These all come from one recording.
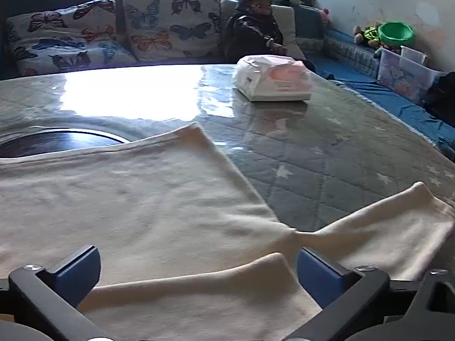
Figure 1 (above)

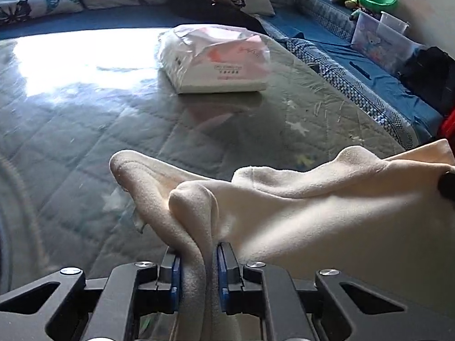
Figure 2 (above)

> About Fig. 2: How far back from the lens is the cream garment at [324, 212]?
approximately 0.184 metres
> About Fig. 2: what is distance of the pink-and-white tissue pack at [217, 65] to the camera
approximately 0.375 metres
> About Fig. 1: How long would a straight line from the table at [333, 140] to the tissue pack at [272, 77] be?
approximately 0.150 metres
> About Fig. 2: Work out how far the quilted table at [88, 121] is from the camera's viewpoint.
approximately 0.310 metres
